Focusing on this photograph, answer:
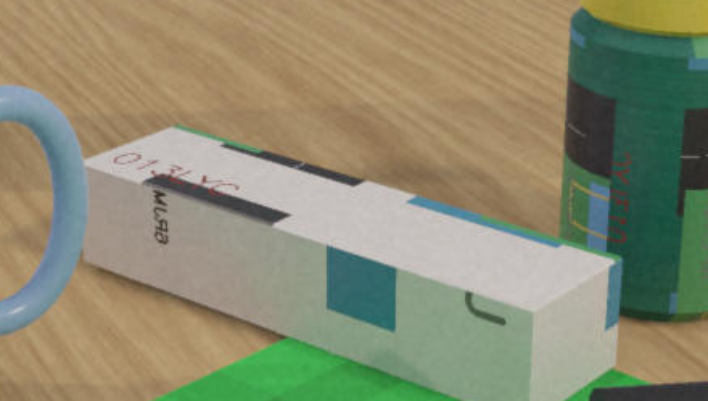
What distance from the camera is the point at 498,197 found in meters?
0.69

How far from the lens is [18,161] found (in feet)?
2.36

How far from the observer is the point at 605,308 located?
1.781 ft

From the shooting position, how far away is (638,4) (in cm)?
55.4

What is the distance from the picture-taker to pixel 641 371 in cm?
56.1

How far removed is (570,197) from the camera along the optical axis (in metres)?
0.59

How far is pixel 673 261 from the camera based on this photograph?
0.58 metres

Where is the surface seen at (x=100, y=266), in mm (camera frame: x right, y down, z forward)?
(-84, 22, 620)

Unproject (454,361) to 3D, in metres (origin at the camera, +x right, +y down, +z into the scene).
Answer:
(0.029, 0.046, 0.533)

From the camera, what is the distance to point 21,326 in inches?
21.03
